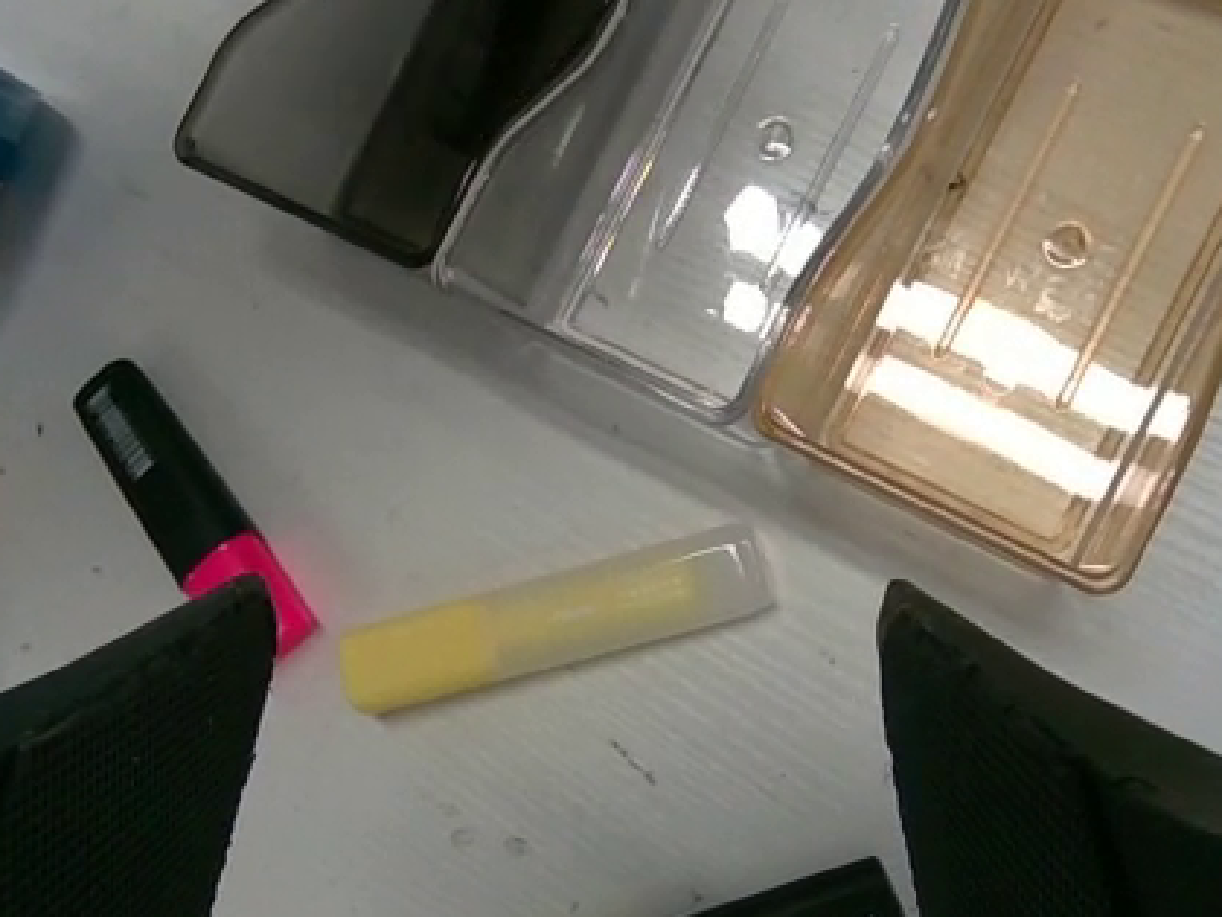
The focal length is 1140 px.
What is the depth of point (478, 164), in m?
0.26
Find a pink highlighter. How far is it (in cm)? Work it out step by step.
Location: (202, 531)
Opposite edges: (153, 540), (227, 490)
Span in pixels = sqrt((227 - 153)**2 + (540 - 490)**2) = 89 px
True span ~ 2.6 cm
Depth = focal length * true span / span in pixels = 1140 * 2.6 / 89 = 33.3 cm
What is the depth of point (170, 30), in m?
0.37
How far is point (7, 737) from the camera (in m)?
0.09
